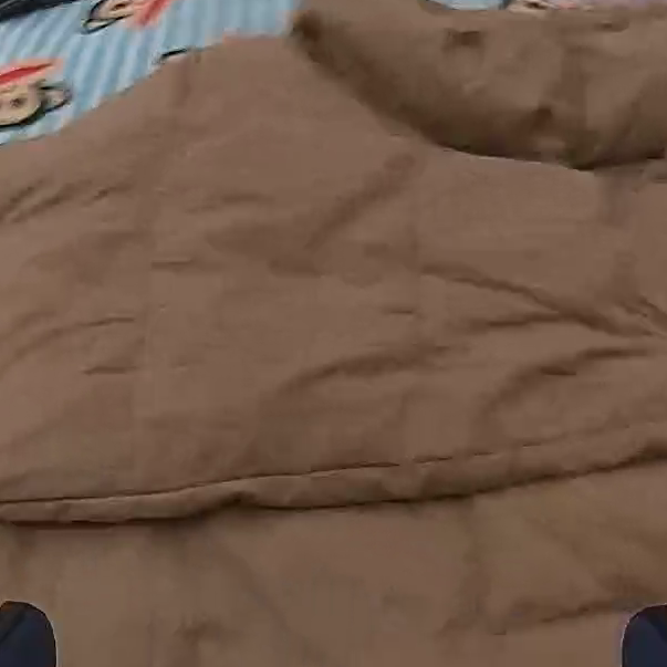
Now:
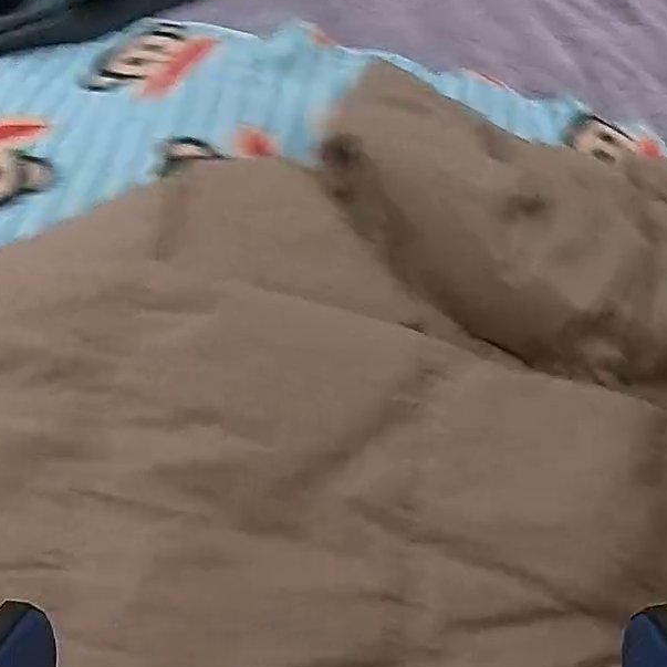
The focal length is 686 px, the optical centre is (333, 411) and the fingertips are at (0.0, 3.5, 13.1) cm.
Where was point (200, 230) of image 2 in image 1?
[204, 92]
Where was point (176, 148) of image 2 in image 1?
[170, 58]
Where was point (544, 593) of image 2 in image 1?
[539, 304]
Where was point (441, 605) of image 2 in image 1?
[452, 314]
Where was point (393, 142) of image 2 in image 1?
[349, 12]
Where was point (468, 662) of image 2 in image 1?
[482, 353]
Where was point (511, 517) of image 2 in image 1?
[498, 247]
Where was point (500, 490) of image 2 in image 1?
[485, 230]
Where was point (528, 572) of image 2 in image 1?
[521, 288]
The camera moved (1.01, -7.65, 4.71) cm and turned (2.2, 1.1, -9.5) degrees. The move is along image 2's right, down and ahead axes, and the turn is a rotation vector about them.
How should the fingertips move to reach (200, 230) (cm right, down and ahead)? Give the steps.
In image 1: (204, 92)
Lens distortion: too large to triangulate
Depth ≈ 24.1 cm
Right of the camera ≈ -4.9 cm
Down from the camera ≈ -6.6 cm
Offset = (right, down, depth) - fingertips = (-4.9, -6.6, 24.1) - (0.0, 3.5, 13.1) = (-4.9, -10.1, 11.0) cm
Between the fingers? no
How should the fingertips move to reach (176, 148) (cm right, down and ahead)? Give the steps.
In image 1: (170, 58)
Lens distortion: too large to triangulate
Depth ≈ 31.6 cm
Right of the camera ≈ -7.8 cm
Down from the camera ≈ -13.0 cm
Offset = (right, down, depth) - fingertips = (-7.8, -13.0, 31.6) - (0.0, 3.5, 13.1) = (-7.8, -16.5, 18.5) cm
Between the fingers? no
